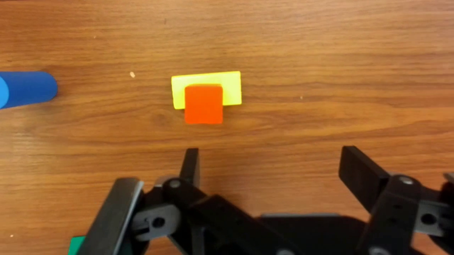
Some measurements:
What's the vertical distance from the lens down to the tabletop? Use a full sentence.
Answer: The lens's height over the tabletop is 10.1 inches.
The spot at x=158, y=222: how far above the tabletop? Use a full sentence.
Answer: Measured up from the tabletop, the spot at x=158, y=222 is at 6.4 inches.
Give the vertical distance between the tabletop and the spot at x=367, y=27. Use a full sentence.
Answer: Measured up from the tabletop, the spot at x=367, y=27 is at 0.0 inches.
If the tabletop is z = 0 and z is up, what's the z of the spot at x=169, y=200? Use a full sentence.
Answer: Measured up from the tabletop, the spot at x=169, y=200 is at 6.2 inches.
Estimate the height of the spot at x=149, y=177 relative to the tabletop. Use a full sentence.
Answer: Measured up from the tabletop, the spot at x=149, y=177 is at 0.0 inches.
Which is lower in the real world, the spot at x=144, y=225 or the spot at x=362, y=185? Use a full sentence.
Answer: Of the spot at x=144, y=225 and the spot at x=362, y=185, the spot at x=362, y=185 is lower.
